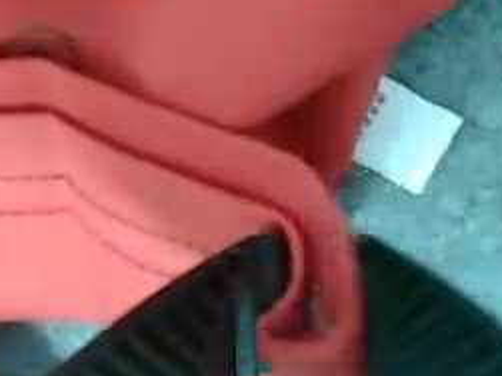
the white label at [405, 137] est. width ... 0.014 m
